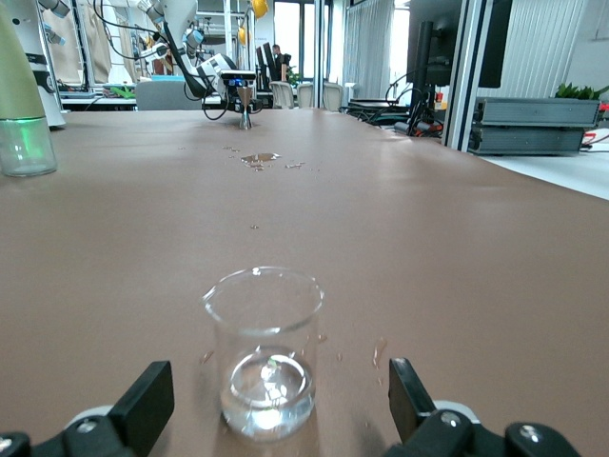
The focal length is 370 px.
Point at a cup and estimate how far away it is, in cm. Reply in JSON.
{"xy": [263, 308], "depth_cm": 24.8}
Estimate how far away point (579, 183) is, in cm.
60.2
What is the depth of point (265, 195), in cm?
48.8
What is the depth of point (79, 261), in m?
0.31
